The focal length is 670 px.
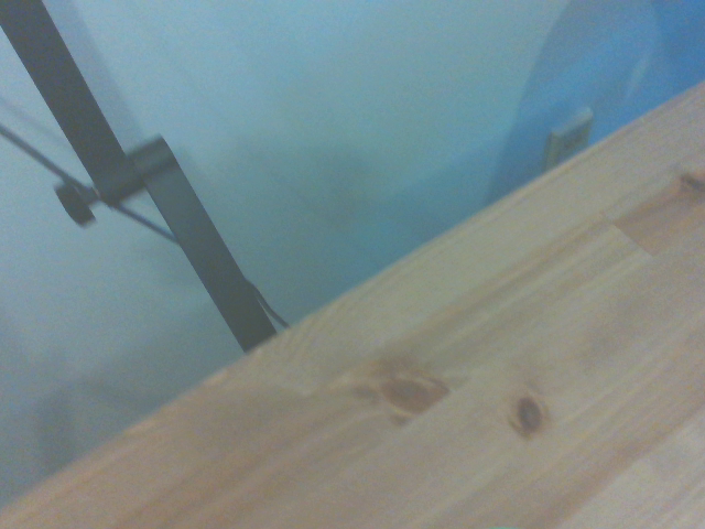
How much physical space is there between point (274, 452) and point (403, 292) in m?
0.122

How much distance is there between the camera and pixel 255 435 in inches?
14.30

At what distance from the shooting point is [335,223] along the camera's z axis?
2.749 ft

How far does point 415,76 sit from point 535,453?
51.0 cm

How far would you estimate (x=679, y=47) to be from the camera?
3.402ft

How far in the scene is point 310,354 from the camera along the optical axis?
1.281ft

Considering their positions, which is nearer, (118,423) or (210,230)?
(210,230)

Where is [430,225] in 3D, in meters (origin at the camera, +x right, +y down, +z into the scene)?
(0.113, -0.057, 0.968)

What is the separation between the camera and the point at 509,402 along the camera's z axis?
1.179 ft

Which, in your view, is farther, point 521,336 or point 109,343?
point 109,343

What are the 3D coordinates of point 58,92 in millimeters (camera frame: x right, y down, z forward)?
(-169, -100, 389)

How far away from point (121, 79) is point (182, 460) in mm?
339

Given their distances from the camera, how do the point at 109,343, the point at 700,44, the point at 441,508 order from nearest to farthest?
the point at 441,508
the point at 109,343
the point at 700,44

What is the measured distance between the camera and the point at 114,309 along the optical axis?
70.2cm

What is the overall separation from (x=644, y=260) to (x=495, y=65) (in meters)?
0.472

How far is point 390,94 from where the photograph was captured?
74.5cm

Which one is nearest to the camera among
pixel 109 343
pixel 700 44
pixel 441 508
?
pixel 441 508

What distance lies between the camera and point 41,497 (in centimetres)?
35.6

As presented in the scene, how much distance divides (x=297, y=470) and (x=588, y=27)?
74.4 centimetres

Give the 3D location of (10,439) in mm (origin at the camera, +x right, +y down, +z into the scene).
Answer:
(-375, 192, 740)

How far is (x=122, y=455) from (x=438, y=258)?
0.710 feet

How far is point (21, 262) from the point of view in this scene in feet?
1.982

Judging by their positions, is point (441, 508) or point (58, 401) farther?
point (58, 401)
